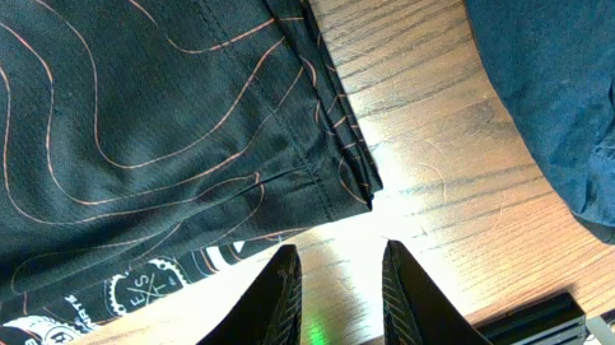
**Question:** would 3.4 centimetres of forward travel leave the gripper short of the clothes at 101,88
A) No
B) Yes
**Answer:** B

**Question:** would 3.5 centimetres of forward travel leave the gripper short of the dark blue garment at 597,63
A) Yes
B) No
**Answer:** A

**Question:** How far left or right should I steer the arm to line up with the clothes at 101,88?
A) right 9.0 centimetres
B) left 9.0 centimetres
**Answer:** B

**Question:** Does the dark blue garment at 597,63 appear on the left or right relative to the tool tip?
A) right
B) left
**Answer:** A

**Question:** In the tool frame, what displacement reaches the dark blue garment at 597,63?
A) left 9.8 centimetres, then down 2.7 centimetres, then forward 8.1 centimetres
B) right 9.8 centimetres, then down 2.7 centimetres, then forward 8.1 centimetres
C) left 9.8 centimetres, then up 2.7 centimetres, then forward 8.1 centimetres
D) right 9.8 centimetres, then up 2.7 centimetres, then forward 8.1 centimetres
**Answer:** D

